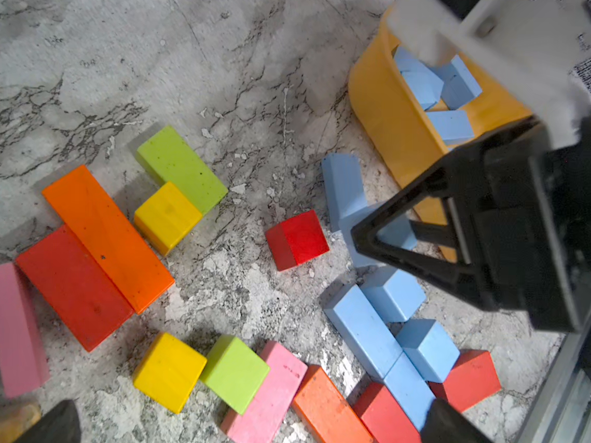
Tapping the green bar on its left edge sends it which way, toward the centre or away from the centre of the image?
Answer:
Toward the centre
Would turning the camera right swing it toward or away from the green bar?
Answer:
Away from
